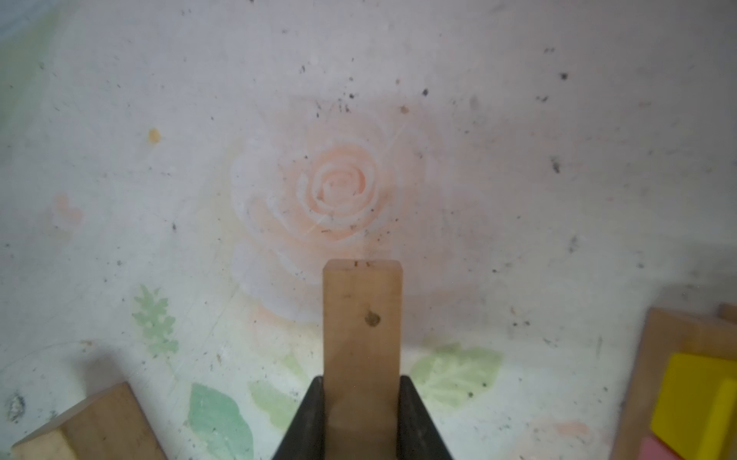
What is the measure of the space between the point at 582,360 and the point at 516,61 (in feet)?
0.386

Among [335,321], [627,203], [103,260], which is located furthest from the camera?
[103,260]

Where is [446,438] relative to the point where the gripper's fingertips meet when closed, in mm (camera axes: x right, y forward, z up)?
(41, 27, -36)

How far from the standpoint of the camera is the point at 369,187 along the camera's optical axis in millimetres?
110

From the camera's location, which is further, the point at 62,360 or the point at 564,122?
the point at 62,360

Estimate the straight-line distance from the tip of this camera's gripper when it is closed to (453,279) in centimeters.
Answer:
5.7

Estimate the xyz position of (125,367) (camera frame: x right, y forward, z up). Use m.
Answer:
(-0.122, 0.133, -0.060)

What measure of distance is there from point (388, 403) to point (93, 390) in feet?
0.538

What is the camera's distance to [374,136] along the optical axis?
0.351ft

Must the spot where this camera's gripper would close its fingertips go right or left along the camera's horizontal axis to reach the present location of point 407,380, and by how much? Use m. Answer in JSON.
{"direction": "right", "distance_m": 0.017}

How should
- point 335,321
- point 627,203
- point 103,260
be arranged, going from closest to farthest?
point 335,321 → point 627,203 → point 103,260

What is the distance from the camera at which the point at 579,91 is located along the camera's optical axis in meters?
0.098

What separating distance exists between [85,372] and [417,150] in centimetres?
19.8

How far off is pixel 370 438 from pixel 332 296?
44 millimetres

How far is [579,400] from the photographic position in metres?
0.113

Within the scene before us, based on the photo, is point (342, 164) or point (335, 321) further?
point (342, 164)

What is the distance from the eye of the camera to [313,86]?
0.107 metres

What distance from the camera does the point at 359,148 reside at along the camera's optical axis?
10.8 centimetres

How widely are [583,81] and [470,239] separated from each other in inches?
2.69

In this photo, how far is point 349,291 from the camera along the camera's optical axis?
78 millimetres

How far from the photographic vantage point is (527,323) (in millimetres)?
111

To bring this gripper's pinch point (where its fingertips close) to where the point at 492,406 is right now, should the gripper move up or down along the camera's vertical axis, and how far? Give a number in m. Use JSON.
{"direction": "down", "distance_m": 0.019}

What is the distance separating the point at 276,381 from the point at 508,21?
0.569 feet

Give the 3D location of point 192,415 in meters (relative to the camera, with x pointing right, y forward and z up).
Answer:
(-0.088, 0.134, -0.083)

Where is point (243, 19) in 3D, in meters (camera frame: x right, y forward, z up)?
(-0.049, 0.106, 0.086)

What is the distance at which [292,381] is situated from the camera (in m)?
0.125

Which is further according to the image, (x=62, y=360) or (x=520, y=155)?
(x=62, y=360)
